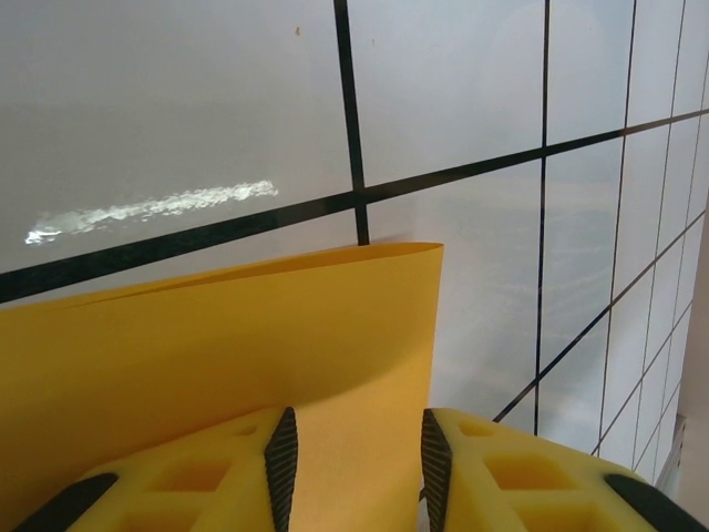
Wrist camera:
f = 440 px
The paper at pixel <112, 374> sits 5.0 centimeters from the gripper's fingertips.
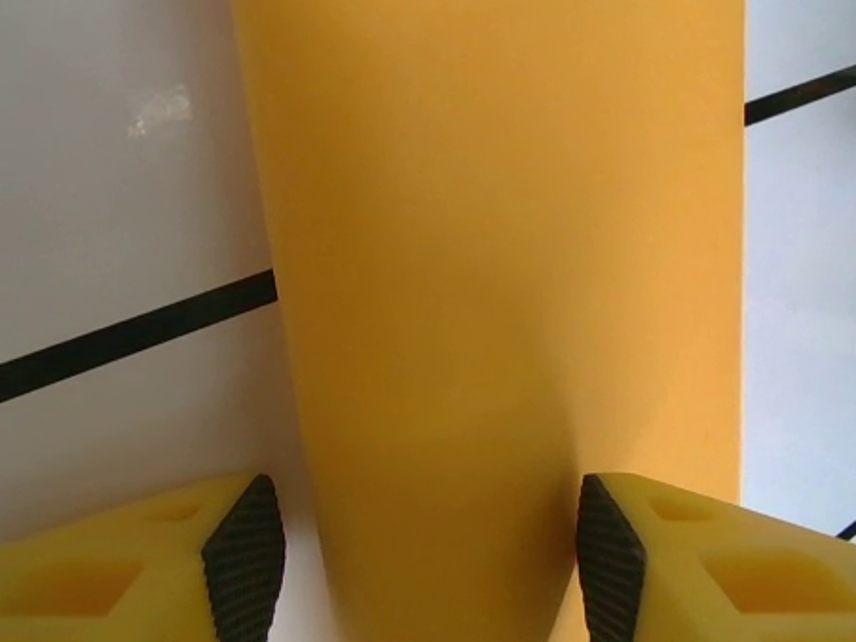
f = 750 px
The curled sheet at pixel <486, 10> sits 6.0 centimeters from the gripper's fingertips.
